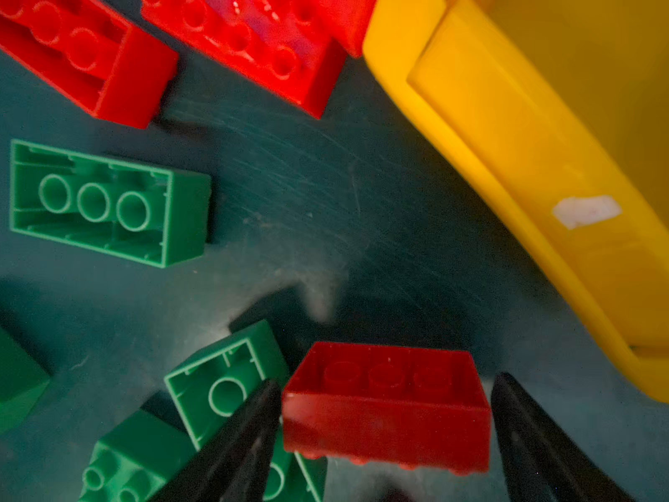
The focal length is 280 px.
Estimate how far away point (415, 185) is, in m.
0.109
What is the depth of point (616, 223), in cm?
6.1
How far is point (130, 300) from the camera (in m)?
0.129
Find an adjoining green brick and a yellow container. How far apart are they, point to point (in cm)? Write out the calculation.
Adjoining green brick: pixel (111, 206), depth ≈ 10.1 cm
Yellow container: pixel (598, 110), depth ≈ 9.4 cm
Difference across the image ≈ 17.2 cm
Depth difference = 10.1 − 9.4 = 0.7 cm
Straight-line distance = √(difference across the image² + depth difference²) = √(17.2² + 0.7²) = 17.2 cm
